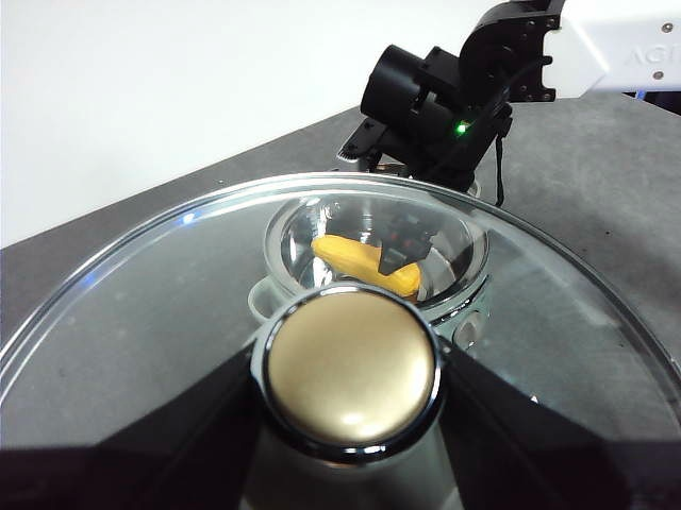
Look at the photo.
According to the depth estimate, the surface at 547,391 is 18 cm from the camera.
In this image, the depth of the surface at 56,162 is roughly 72 cm.
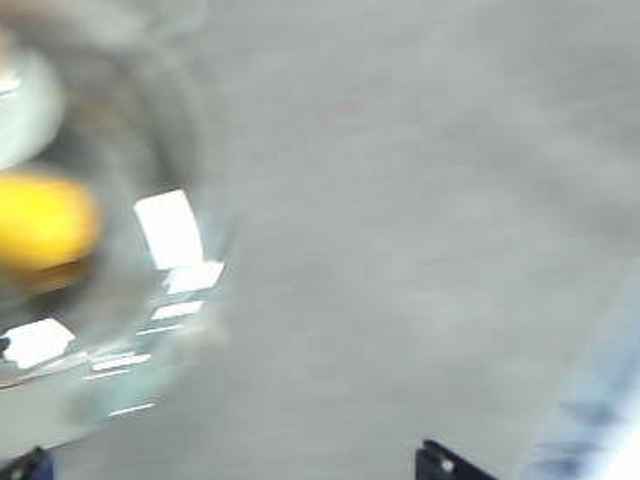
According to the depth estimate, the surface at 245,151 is 57 cm from the camera.
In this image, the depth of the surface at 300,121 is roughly 59 cm.
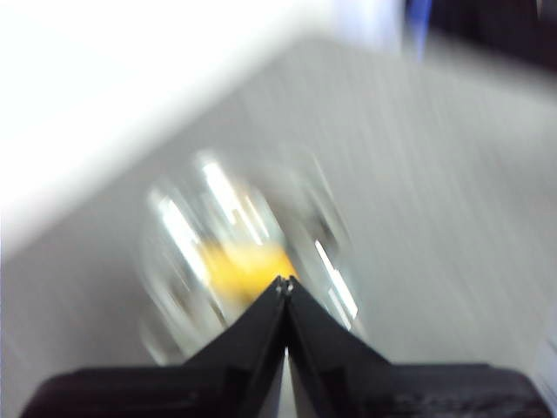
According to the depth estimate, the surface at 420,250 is 62 cm from the camera.
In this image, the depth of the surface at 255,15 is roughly 95 cm.
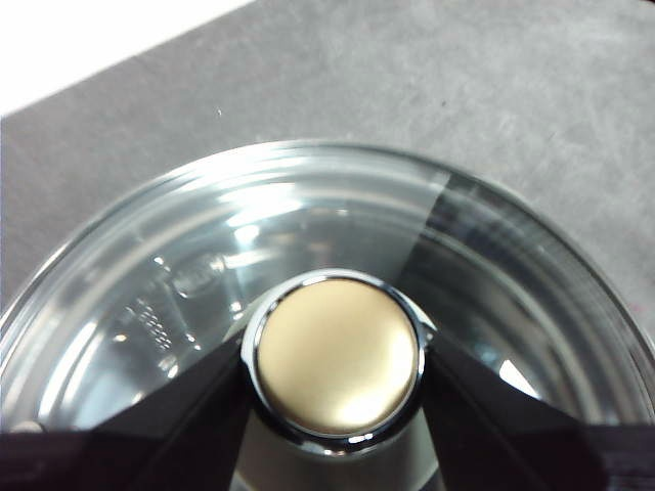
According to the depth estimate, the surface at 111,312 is 19 cm from the camera.
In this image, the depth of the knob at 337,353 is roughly 10 cm.
